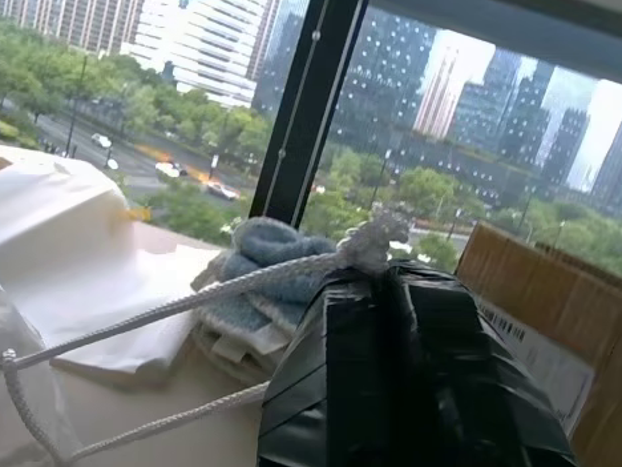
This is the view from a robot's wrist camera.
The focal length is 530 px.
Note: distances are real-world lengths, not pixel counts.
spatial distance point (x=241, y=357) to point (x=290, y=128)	36.2 cm
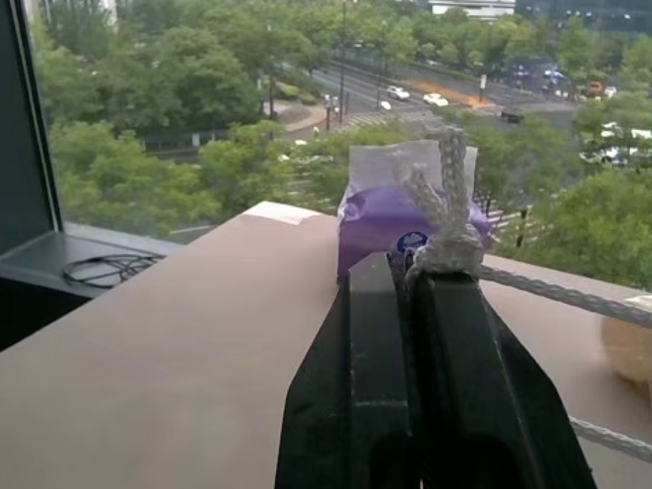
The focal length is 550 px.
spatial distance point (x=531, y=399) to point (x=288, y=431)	2.9 cm
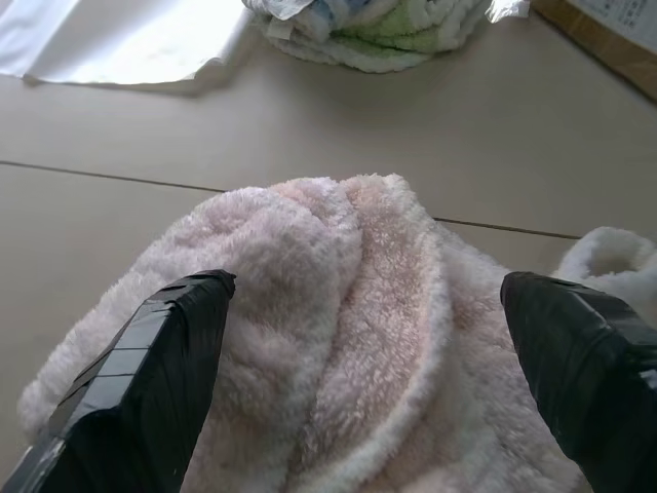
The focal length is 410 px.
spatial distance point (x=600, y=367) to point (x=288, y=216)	7.7 cm
